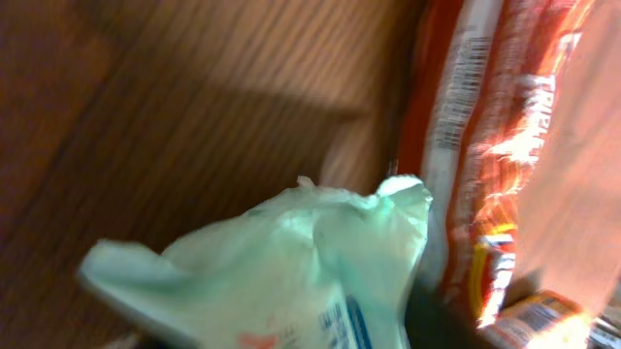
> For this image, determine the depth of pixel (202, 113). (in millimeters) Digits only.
86
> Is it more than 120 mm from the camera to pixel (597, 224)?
yes
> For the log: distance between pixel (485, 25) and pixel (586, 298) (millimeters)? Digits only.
332
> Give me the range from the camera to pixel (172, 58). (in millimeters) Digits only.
79
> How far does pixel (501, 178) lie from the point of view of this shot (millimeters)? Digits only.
91
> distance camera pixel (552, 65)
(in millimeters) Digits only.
85
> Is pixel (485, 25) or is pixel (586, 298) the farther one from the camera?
pixel (586, 298)
